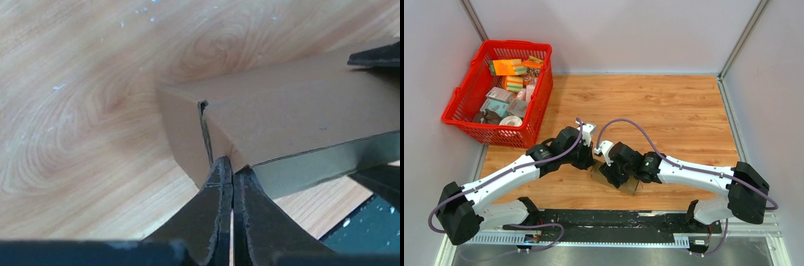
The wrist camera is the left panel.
Query: Compute the lateral displacement of the paper box located at (319, 112) from the center of the fingertips.
Result: right by 1.3 inches
Query: Give the depth of the paper box located at (319, 112) relative to the camera.
Result: ~6.3 inches
